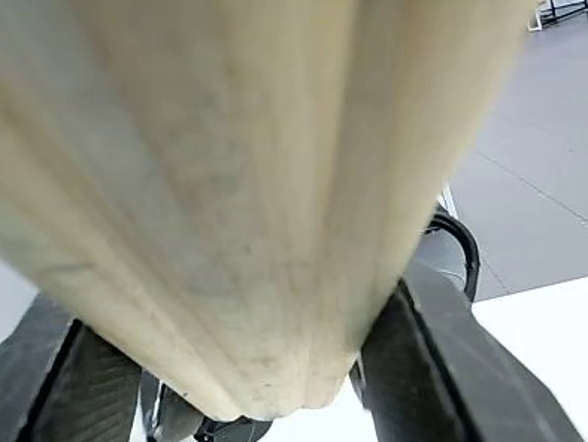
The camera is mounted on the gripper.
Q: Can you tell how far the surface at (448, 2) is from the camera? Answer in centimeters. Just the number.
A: 4.1
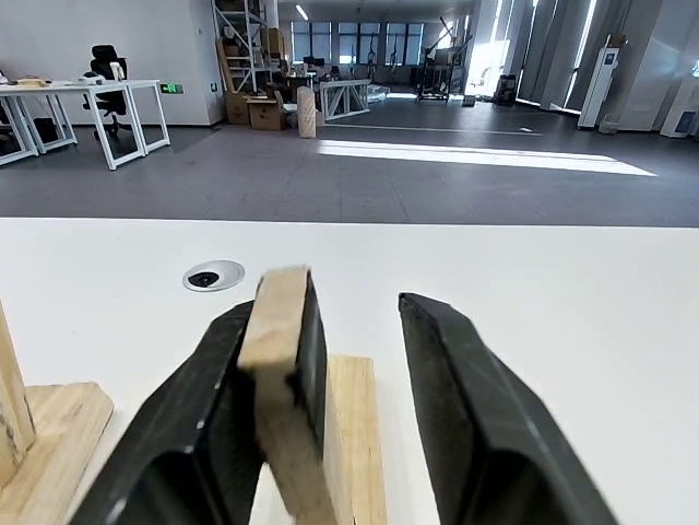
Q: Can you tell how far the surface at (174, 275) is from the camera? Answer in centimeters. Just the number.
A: 33.1
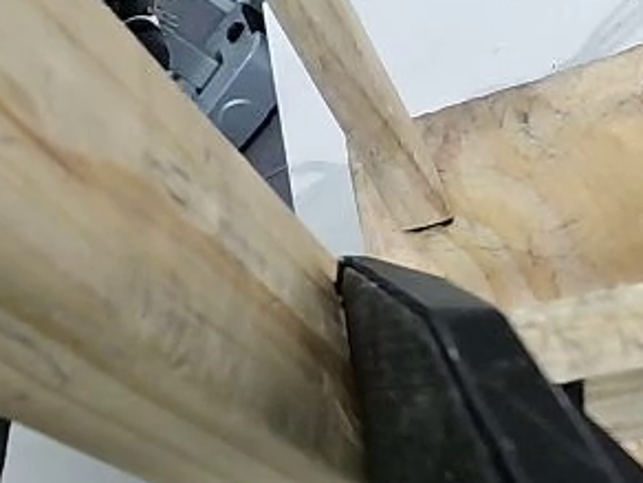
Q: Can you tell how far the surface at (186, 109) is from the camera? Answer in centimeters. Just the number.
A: 8.0
